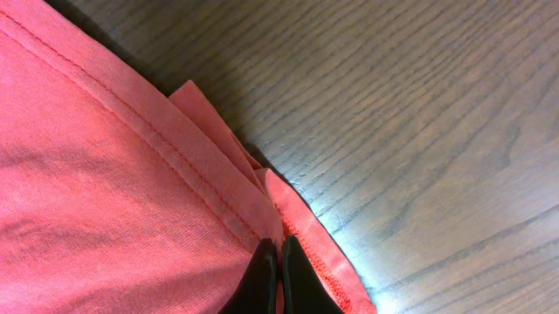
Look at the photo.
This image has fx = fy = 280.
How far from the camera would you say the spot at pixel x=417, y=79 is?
It's 13.7 centimetres away.

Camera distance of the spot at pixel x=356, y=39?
Depth: 12.7 centimetres.

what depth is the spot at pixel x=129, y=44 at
Looks like 11.3 centimetres.

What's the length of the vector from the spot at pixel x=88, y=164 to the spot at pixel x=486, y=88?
~19.5 centimetres

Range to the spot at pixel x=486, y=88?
The spot at pixel x=486, y=88 sits about 14.4 centimetres away.

